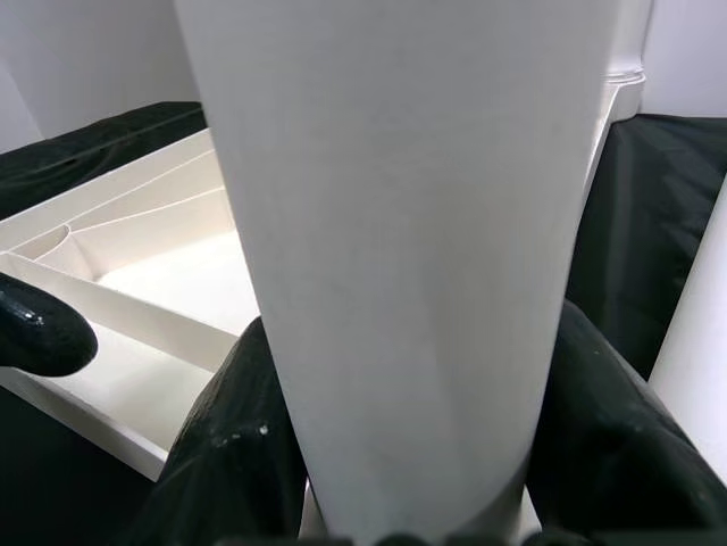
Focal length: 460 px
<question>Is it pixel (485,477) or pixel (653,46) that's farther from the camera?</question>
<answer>Pixel (653,46)</answer>
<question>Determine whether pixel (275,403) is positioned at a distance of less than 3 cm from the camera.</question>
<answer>No</answer>
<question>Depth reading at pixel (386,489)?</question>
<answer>6.1 cm</answer>
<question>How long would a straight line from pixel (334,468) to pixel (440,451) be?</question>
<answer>1.5 cm</answer>
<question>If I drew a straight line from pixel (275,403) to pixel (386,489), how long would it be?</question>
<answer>1.9 cm</answer>
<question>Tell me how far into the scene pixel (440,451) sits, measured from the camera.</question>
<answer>5.7 cm</answer>
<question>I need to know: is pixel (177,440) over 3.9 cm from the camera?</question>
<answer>Yes</answer>
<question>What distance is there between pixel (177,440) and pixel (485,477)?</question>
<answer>4.1 cm</answer>
